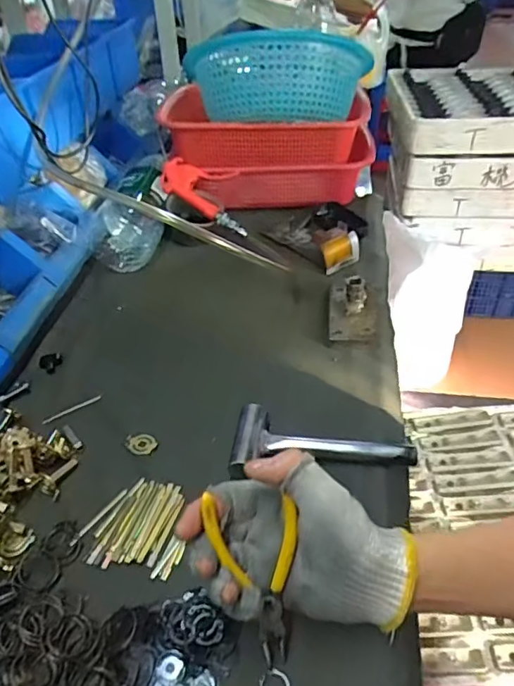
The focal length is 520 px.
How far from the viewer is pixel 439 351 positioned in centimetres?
159.4

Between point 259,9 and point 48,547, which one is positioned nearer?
point 48,547

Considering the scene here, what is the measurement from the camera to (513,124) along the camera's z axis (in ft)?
4.528

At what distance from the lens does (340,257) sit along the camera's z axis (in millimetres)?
775

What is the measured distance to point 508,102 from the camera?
153.6cm

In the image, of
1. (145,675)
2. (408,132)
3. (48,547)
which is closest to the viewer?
(145,675)

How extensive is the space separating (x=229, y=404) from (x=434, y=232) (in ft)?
4.021

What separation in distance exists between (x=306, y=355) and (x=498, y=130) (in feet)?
3.636

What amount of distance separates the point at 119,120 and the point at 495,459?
0.995m

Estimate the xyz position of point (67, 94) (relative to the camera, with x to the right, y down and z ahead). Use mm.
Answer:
(-292, -385, 805)

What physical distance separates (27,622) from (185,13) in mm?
1328

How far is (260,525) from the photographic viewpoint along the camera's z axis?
1.220 ft

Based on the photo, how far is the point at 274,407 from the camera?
0.551 metres

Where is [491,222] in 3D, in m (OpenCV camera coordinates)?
(0.692, -0.356, 1.536)

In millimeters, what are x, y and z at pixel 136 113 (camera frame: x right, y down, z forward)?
(-247, -472, 1073)

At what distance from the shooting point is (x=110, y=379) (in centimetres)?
62.1

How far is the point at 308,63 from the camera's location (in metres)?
0.759

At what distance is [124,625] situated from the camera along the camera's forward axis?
0.411 meters

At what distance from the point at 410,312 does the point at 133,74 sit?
0.918m

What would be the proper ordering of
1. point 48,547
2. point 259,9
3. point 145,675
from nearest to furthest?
1. point 145,675
2. point 48,547
3. point 259,9

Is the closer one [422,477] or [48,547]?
[48,547]

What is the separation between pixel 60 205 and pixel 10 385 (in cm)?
31.9

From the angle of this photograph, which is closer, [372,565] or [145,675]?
[372,565]
